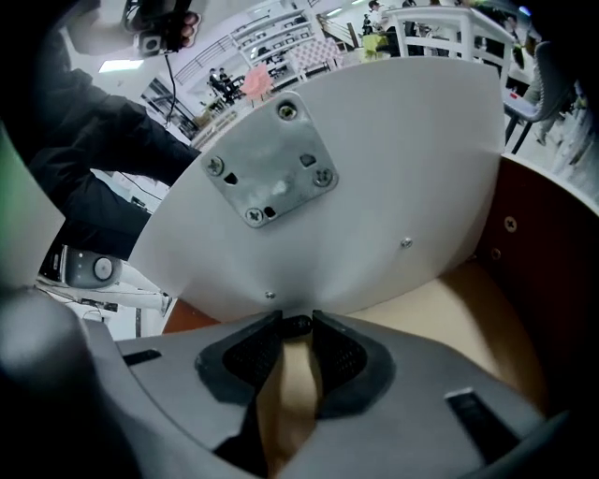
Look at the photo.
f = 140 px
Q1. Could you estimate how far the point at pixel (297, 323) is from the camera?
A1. Roughly 10.5 cm.

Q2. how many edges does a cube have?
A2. twelve edges

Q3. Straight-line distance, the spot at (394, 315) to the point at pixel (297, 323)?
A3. Roughly 8.9 cm.

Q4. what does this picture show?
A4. a wide-angle view past two dark gripper fingers toward a white panel with a screwed-on metal plate, with a person in dark clothes at the left and a busy room behind.

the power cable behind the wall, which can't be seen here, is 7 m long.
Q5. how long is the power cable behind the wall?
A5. the power cable is 7 m long.

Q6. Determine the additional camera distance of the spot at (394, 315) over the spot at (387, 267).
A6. Roughly 2.7 cm.

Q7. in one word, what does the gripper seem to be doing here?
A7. grasping

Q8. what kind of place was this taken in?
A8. it looks like a bright indoor room, maybe a lab or workshop, with white furniture and people in the background.

